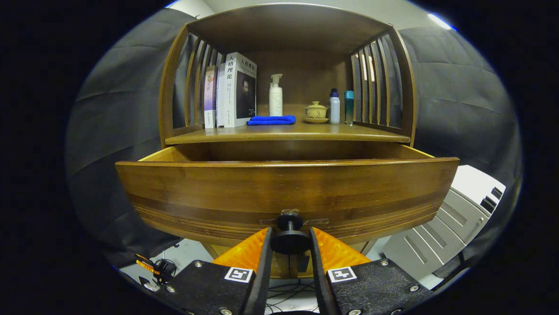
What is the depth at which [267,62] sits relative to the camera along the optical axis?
517 mm

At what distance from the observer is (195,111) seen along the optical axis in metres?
0.389

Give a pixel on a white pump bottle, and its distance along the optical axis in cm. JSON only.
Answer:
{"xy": [275, 96], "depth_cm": 46.6}

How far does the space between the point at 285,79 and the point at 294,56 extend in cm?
13.1

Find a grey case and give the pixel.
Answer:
(439, 224)

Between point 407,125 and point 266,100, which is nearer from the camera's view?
point 407,125

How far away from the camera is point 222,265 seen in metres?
0.064

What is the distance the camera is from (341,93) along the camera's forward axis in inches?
21.66

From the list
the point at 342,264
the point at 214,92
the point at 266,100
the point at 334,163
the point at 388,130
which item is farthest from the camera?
the point at 266,100

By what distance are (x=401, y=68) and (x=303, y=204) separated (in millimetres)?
390

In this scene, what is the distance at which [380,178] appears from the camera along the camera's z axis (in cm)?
13.3

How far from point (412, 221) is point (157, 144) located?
1.048m

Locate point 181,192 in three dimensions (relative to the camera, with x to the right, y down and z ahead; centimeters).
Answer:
(-10.8, 4.2, 14.3)

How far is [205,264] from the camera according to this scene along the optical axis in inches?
2.39

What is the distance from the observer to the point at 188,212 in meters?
0.149

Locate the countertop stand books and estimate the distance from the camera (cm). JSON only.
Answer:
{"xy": [233, 90], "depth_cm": 37.9}

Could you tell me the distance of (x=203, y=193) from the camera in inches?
5.58

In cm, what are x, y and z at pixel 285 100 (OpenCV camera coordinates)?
(1.8, -25.0, 56.7)

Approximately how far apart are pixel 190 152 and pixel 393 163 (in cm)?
38.7

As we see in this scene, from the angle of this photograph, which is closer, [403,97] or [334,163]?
[334,163]

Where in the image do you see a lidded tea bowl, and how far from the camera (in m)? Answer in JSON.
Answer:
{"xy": [316, 112], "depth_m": 0.455}

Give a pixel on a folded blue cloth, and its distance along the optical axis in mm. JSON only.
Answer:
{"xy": [272, 120], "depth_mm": 440}
